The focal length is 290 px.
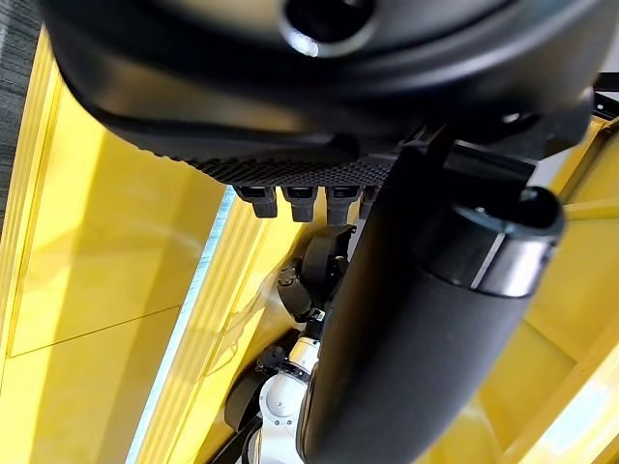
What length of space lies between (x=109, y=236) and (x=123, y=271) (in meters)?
0.10

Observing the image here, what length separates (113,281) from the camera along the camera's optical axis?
2.042 feet

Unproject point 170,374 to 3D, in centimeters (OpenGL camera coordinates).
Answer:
(-20.6, -17.4, -39.6)

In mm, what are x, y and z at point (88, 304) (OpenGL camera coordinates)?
(-476, -121, -593)

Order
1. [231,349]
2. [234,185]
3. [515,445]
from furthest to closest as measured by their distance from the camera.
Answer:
[231,349], [515,445], [234,185]

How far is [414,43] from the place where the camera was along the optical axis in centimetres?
4.0

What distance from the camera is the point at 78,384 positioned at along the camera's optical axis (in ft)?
2.16

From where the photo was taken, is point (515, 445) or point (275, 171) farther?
point (515, 445)

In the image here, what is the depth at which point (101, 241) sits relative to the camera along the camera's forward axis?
55.9 centimetres

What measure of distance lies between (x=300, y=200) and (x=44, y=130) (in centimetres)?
50.8

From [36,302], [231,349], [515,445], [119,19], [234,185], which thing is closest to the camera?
[119,19]

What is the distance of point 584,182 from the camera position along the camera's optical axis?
1.285 feet

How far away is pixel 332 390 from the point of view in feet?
0.26

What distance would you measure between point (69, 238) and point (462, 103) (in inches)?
25.70

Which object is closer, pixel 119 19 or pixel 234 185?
pixel 119 19

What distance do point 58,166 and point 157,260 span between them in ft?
0.98

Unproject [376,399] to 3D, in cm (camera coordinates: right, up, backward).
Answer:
(1.3, -3.8, -7.2)

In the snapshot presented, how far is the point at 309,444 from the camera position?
0.301ft

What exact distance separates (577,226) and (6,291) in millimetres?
835

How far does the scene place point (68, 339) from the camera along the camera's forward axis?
58.8 centimetres

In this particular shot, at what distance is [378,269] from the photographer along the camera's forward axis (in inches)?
2.40

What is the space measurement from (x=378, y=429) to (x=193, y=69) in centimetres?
8.8
